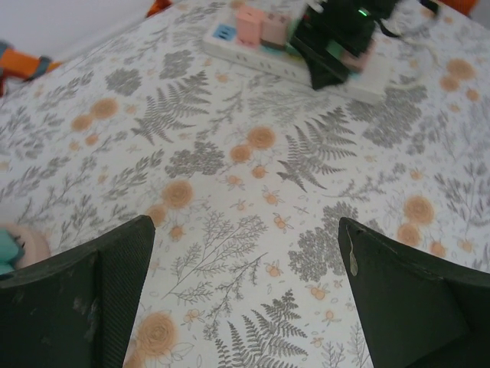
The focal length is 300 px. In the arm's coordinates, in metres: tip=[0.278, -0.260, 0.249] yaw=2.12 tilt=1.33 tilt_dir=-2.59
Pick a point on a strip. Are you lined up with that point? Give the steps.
Strip: at (253, 60)
Where the gripper would land, going straight down: (244, 288)
Offset right in the picture ≈ 0.012 m
Offset up in the picture ≈ 0.355 m
Picture right, in the arm's axes = (cos(yaw), sin(yaw)) = (cos(2.12), sin(2.12)) = (-0.522, 0.853)
Picture up, in the arm's axes = (-sin(yaw), cos(yaw)) = (-0.853, -0.522)
Move = offset right × picture right + offset up × picture up = 0.012 × (-0.522, 0.853) + 0.355 × (-0.853, -0.522) = (-0.309, -0.175) m
New position = tip + move = (0.278, -0.260) + (-0.309, -0.175) = (-0.031, -0.435) m
Length of the move = √((-0.309)² + (-0.175)²) = 0.355 m
Lined up (within 0.02 m)? 0.355 ≥ 0.02, so no
